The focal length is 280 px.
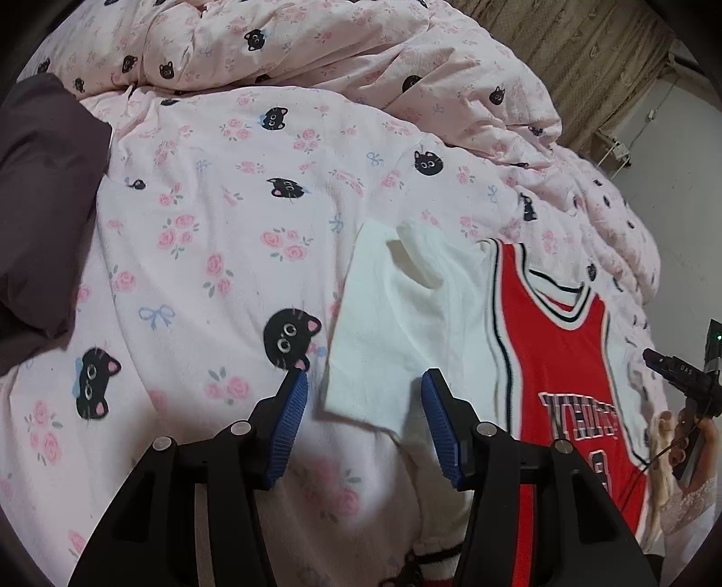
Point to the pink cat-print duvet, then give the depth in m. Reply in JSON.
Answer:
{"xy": [216, 235], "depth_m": 0.132}

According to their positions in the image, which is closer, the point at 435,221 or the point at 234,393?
the point at 234,393

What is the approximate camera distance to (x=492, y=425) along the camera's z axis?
0.249 ft

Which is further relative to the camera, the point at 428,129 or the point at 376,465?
the point at 428,129

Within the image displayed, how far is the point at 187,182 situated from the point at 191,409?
149 millimetres

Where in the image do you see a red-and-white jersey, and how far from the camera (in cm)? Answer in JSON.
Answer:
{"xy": [559, 361], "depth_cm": 17.7}

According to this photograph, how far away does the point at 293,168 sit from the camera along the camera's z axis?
19.1 cm

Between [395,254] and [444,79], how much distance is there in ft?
0.79

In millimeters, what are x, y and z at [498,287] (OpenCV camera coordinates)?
(98, -12, 182)

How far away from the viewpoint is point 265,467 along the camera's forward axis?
64 mm

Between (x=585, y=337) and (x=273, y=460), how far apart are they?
0.989ft

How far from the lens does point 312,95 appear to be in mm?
225

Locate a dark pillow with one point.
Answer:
[40,203]

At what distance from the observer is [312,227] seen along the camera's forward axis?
0.16 m

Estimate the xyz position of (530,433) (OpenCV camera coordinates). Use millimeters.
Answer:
(98, 74, 125)

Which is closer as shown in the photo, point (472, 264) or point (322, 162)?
point (472, 264)

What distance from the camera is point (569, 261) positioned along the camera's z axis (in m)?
0.26

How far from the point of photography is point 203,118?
0.20m

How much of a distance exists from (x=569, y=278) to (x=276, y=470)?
0.33 meters

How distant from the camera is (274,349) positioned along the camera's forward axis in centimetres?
11.1
